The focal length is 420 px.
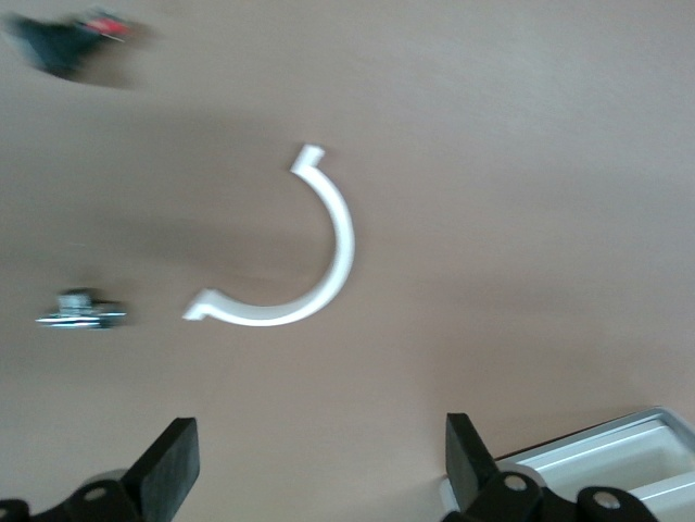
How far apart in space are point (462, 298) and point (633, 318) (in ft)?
0.637

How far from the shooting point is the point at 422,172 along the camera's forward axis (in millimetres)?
373

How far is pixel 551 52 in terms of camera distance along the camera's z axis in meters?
0.342

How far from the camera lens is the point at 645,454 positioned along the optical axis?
49.1cm

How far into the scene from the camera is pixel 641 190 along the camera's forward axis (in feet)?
1.291

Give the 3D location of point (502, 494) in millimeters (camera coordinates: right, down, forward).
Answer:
(36, 55, 100)

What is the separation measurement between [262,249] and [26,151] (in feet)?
0.676

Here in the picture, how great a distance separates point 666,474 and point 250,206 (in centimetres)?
57.0

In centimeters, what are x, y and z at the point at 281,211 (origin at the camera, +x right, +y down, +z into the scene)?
(-6.2, -4.9, 37.7)

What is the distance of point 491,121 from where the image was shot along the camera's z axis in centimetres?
36.0

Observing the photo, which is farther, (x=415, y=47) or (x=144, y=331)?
(x=144, y=331)

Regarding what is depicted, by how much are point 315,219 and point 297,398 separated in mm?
203

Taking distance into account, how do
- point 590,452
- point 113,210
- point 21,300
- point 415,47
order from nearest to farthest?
1. point 415,47
2. point 113,210
3. point 21,300
4. point 590,452

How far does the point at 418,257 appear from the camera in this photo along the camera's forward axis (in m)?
0.404

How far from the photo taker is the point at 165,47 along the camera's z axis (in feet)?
1.054

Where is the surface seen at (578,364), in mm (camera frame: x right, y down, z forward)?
(254, 110, 466)

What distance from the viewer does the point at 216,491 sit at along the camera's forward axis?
502 millimetres

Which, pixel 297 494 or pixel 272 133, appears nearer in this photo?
pixel 272 133

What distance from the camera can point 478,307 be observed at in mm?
429

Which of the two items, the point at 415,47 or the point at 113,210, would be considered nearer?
the point at 415,47

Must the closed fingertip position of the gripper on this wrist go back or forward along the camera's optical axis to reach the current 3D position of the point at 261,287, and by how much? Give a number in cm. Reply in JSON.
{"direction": "forward", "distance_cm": 24.0}

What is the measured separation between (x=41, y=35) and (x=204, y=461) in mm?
433

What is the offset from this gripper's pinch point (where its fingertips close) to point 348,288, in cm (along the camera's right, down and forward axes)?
(0.8, -4.0, 24.7)

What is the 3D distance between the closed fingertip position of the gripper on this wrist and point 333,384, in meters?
0.297

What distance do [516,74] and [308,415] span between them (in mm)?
393

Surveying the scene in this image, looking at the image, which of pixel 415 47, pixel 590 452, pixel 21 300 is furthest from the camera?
pixel 590 452

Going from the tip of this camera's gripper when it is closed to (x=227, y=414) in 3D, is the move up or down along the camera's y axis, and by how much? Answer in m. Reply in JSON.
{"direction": "down", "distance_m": 0.101}
